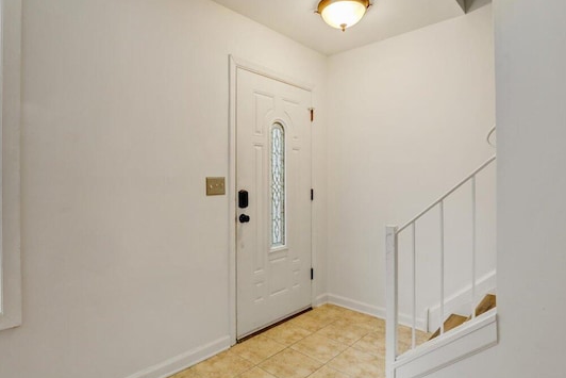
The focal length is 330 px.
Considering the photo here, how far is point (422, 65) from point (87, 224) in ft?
9.02

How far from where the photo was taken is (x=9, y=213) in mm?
1443

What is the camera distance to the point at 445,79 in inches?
105

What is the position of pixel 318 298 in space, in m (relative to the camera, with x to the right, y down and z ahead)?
(0.35, 1.10, 3.29)

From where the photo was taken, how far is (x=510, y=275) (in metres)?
1.49

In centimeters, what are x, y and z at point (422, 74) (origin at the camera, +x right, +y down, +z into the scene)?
(116, -96, 279)

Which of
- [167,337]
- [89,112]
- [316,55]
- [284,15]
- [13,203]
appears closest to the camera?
[13,203]

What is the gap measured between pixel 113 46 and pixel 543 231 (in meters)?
2.31

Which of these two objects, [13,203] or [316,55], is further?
[316,55]

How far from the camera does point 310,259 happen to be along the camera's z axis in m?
3.20

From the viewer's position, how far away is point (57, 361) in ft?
5.24

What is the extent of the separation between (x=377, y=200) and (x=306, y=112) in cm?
106

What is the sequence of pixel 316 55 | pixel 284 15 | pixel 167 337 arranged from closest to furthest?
pixel 167 337
pixel 284 15
pixel 316 55

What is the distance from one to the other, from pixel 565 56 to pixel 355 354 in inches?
81.9

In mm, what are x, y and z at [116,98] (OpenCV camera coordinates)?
(-956, -518, 1830)

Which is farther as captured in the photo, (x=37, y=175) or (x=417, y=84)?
(x=417, y=84)

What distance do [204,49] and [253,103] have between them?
1.79ft

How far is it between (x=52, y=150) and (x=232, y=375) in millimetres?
1691

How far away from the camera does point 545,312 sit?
1417 mm

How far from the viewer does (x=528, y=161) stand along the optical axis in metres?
1.46

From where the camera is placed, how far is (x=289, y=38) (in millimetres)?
2940

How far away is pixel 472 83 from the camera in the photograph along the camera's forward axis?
254cm
